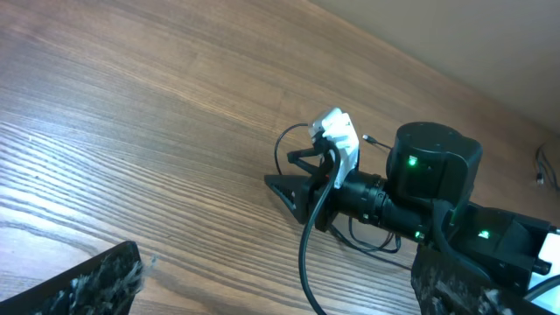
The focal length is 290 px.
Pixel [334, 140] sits 30 centimetres from the camera.
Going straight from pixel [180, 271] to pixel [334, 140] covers 25 centimetres.
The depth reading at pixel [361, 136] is 55 centimetres.
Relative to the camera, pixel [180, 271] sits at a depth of 35 centimetres.
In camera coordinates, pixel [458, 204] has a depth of 25 centimetres.
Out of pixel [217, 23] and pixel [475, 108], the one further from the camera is pixel [475, 108].
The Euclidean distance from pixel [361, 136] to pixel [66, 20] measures 52 centimetres.
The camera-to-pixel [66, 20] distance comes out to 42 centimetres.
